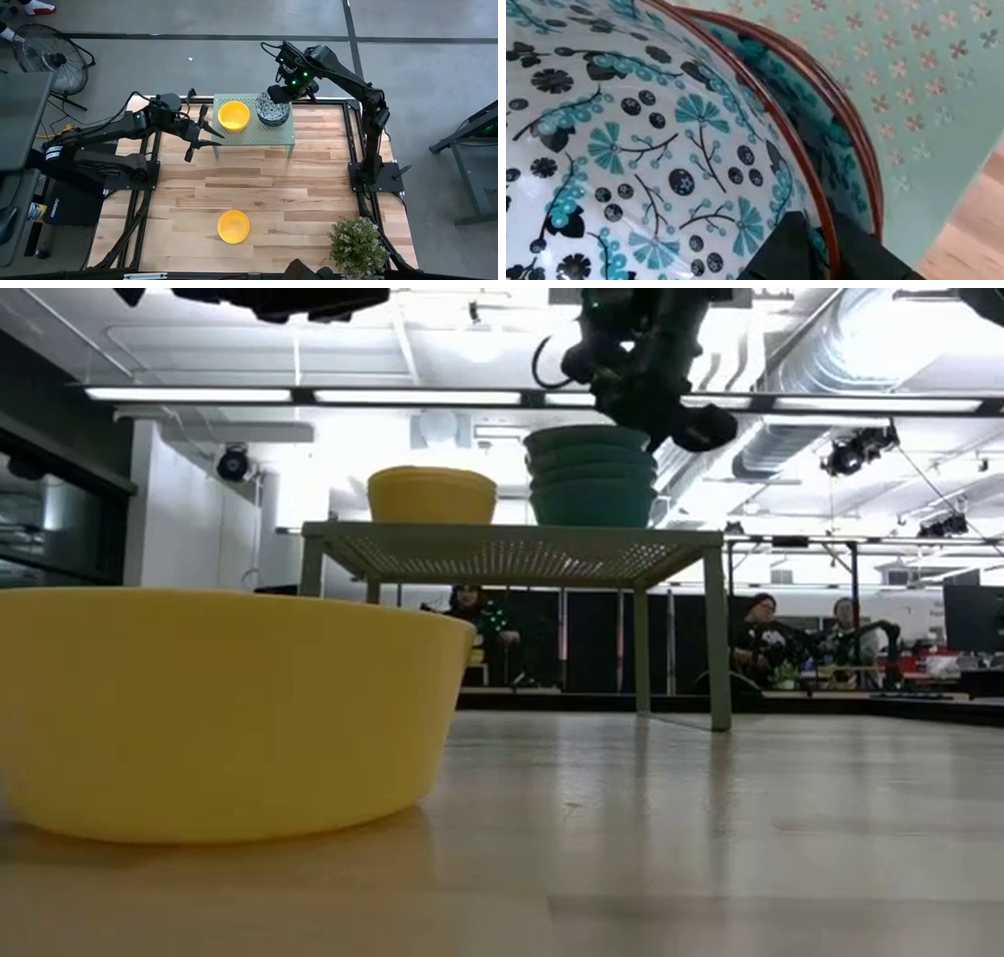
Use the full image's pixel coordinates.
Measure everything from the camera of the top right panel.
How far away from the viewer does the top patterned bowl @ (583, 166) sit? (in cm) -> 16.6 cm.
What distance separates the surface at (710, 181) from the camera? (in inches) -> 6.0 in.
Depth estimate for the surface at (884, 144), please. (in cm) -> 18.7 cm.
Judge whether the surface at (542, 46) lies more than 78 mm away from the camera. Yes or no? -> Yes.
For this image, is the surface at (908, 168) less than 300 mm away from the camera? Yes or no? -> Yes.
